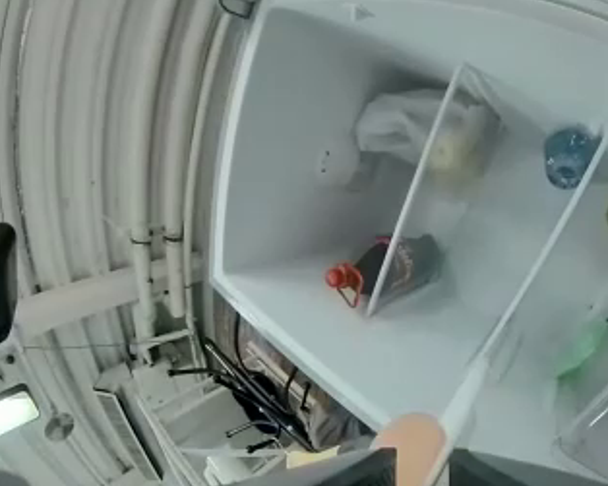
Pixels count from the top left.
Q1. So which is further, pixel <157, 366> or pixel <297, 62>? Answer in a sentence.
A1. Between pixel <157, 366> and pixel <297, 62>, the one lying at greater depth is pixel <157, 366>.

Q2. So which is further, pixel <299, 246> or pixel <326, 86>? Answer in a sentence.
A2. Between pixel <299, 246> and pixel <326, 86>, the one lying at greater depth is pixel <299, 246>.

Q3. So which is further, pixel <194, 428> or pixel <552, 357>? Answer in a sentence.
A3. Between pixel <194, 428> and pixel <552, 357>, the one lying at greater depth is pixel <194, 428>.

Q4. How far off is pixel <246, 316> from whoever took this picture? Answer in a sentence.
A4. Looking through the camera, pixel <246, 316> is about 18.8 in away.

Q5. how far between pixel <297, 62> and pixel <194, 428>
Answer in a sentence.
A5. A string stretched from pixel <297, 62> to pixel <194, 428> would measure 52.8 in.

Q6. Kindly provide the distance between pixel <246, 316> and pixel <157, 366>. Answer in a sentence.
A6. The segment joining pixel <246, 316> and pixel <157, 366> has a length of 66.9 in.

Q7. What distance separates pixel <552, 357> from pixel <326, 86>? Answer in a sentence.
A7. Taking depth into account, pixel <552, 357> and pixel <326, 86> are 25.5 in apart.

